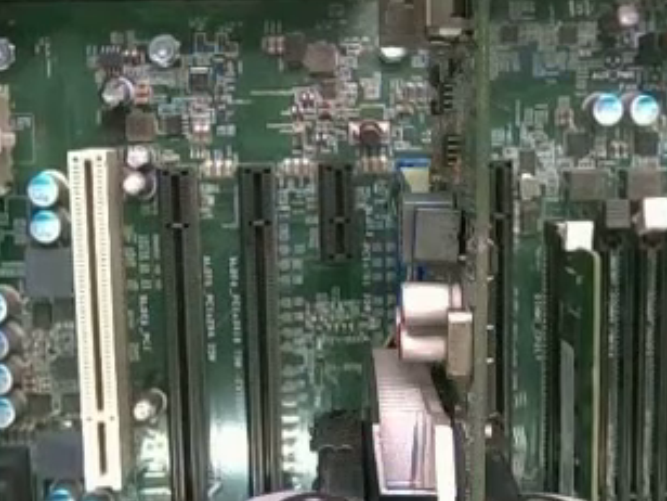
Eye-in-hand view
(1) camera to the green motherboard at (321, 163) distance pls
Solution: 21.4cm.
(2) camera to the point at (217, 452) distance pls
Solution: 23.2cm.
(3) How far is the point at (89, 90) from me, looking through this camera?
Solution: 21.8cm.
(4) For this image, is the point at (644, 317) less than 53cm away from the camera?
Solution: Yes.
